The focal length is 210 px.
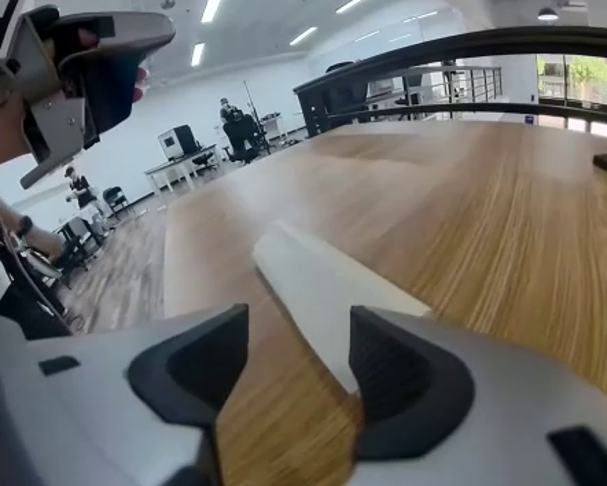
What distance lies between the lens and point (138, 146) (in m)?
4.132

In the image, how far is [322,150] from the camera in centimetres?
58.4

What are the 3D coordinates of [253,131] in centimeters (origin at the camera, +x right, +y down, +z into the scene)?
(-82.7, -181.6, 300.3)

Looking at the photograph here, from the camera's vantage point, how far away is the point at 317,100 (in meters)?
1.058

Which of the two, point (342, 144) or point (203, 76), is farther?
point (203, 76)

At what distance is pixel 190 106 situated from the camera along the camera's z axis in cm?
444.4

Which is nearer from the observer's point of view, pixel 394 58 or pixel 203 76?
pixel 394 58

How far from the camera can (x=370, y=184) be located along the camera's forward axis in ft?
1.043

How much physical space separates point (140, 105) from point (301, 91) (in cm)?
561.7

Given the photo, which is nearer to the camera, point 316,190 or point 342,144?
point 316,190

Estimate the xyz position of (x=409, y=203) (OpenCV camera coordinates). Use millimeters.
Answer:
(137, -47, 245)

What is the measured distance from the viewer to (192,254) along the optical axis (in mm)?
293

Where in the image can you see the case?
(326, 288)

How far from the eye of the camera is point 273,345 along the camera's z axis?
15.4cm

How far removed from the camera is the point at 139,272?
5.770 feet

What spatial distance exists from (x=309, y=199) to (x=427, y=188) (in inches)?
7.15

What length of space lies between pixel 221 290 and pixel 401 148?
0.447 m

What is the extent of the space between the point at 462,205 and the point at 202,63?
6.940 m
